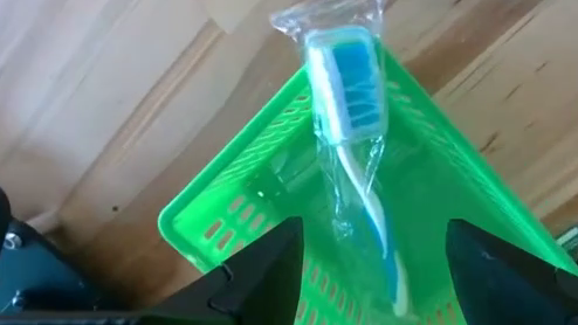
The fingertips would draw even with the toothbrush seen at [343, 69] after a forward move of 3 centimetres.
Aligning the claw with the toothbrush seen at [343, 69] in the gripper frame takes 1 centimetre left and 5 centimetres up.
